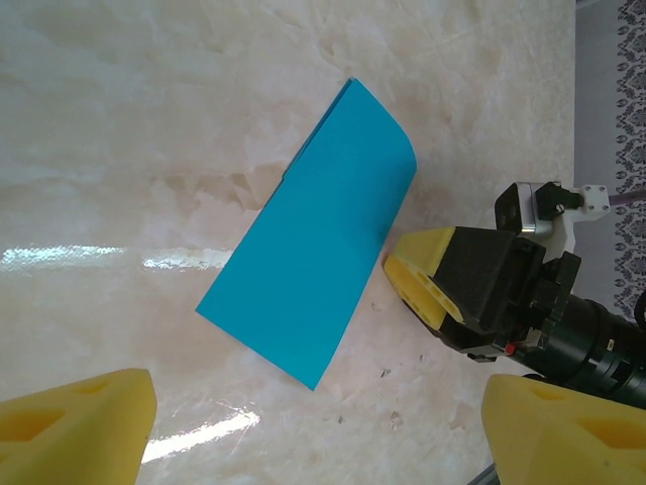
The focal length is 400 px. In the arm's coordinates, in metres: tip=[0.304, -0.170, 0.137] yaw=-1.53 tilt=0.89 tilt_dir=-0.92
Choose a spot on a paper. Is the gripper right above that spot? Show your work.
Paper: pixel (313, 237)
Spot straight below the gripper: (129, 321)
Offset right in the image ≈ 0.112 m
Offset up in the image ≈ 0.039 m
Image right, in the arm's axes = (cos(yaw), sin(yaw)) = (cos(-1.53), sin(-1.53)) = (0.041, -0.999)
Image up, in the arm's axes = (-sin(yaw), cos(yaw)) = (0.999, 0.041)
Move = offset right × image right + offset up × image up = 0.112 × (0.041, -0.999) + 0.039 × (0.999, 0.041) = (0.044, -0.110) m
Target = tip + move = (0.304, -0.170) + (0.044, -0.110) = (0.348, -0.280) m
Length of the move = √(0.044² + (-0.110)²) = 0.118 m
Lined up (within 0.02 m)? 0.118 ≥ 0.02, so no
